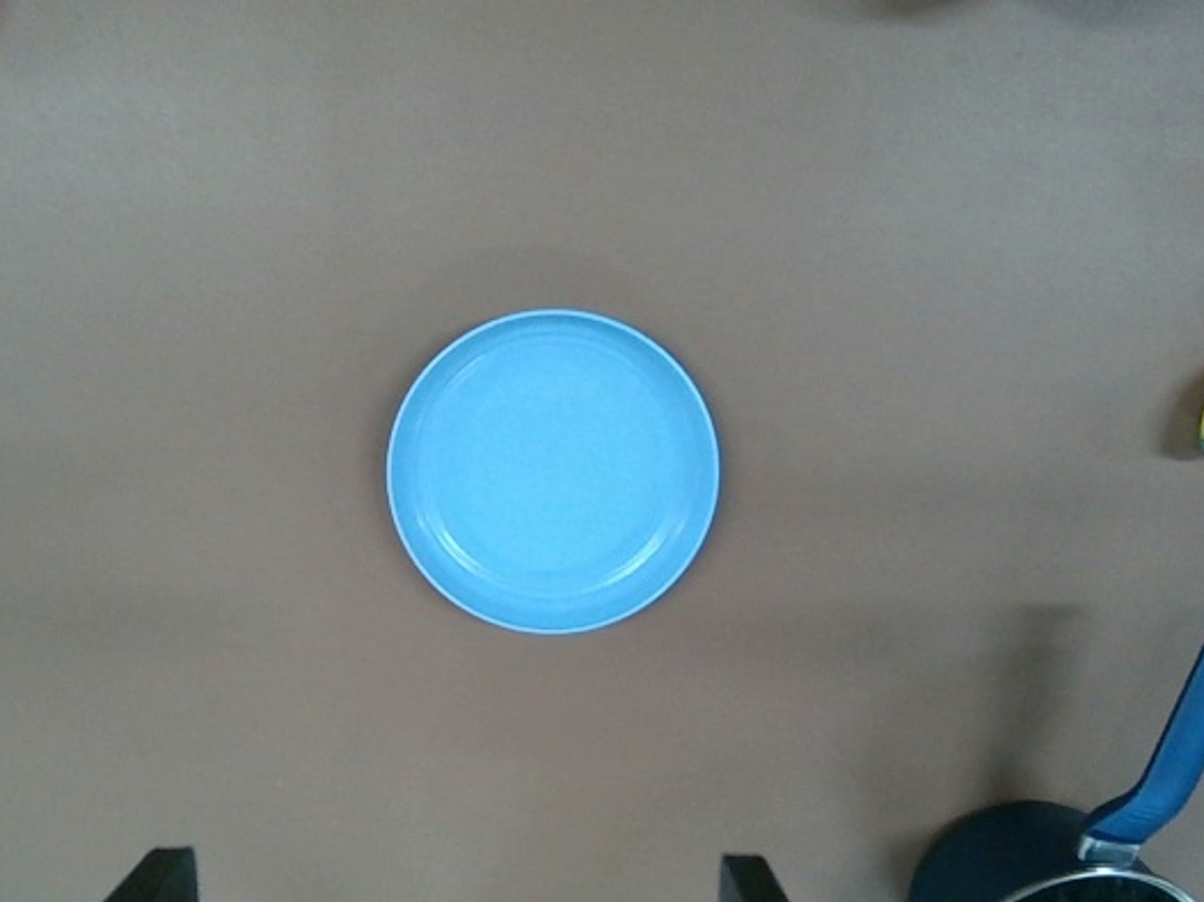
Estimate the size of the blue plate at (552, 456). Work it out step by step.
Real span ≈ 19.9 cm
Edges: (387, 471), (717, 471)
Apparent span = 717 - 387 = 330 px
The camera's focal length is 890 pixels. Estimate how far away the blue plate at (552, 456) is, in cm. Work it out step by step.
Depth = focal length * real span / apparent span = 890 * 19.9 / 330 = 53.7 cm
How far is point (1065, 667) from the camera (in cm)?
59.4
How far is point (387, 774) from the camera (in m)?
0.626
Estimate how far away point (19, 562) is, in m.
0.580
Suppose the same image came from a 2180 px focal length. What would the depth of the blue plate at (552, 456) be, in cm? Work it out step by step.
Depth = focal length * real span / apparent span = 2180 * 19.9 / 330 = 131.5 cm
